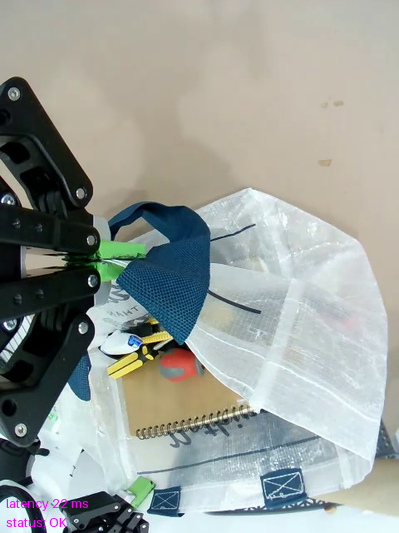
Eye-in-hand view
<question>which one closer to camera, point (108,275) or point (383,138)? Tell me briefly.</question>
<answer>point (108,275)</answer>
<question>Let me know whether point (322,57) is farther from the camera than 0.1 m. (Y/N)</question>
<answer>Y.</answer>
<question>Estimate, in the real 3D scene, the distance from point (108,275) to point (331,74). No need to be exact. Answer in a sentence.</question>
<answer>They're about 0.25 m apart.</answer>
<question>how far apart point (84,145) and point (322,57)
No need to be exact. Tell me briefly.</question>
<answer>0.24 m</answer>
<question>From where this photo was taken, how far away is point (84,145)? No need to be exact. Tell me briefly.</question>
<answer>Somewhere near 0.27 m.</answer>
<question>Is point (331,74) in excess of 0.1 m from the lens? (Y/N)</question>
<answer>Y.</answer>
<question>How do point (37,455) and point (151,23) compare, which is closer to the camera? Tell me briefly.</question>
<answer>Closer: point (151,23)</answer>
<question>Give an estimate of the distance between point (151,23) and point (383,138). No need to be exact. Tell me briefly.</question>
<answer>Around 0.24 m.</answer>
